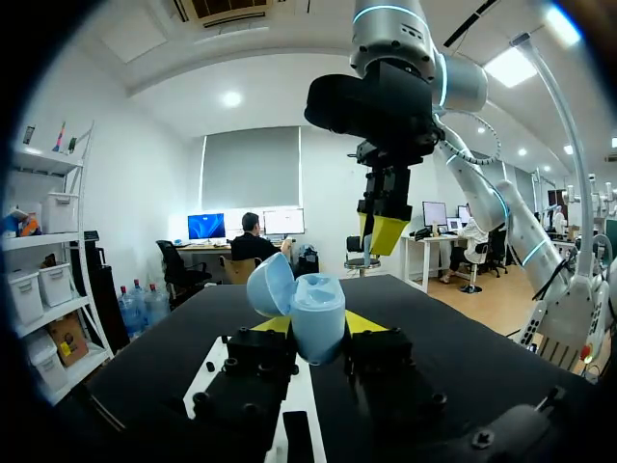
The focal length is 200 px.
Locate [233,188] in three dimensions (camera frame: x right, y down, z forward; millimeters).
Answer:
(-1264, -703, 2811)

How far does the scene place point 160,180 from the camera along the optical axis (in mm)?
2028

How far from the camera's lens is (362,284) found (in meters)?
0.63

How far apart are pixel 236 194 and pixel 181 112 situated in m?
1.50

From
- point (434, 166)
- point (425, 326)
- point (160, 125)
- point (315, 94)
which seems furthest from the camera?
point (434, 166)

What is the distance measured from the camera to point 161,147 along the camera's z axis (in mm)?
1947

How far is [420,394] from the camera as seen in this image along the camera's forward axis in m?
0.05

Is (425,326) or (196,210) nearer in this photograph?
(425,326)

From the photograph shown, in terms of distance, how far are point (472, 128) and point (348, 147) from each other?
7.262ft

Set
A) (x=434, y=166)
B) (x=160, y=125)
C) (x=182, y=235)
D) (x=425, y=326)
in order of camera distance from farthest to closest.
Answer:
(x=434, y=166) → (x=182, y=235) → (x=160, y=125) → (x=425, y=326)

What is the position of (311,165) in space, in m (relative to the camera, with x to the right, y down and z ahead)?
(-0.091, -1.027, 2.864)

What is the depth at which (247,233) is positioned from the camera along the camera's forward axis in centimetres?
177.5

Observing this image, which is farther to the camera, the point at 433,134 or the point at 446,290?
the point at 446,290

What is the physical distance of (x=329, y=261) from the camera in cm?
287.6

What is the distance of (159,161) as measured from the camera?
195.9 cm

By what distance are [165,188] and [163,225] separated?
19.90 inches

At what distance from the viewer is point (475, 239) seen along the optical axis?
5.917 feet

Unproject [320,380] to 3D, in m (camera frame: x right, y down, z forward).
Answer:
(0.003, 0.187, 0.213)

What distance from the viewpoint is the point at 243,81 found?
5.203 feet

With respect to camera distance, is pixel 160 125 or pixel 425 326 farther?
pixel 160 125

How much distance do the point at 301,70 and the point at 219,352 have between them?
2244 millimetres

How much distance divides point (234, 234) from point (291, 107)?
77.41 inches

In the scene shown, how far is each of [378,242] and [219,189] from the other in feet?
10.29
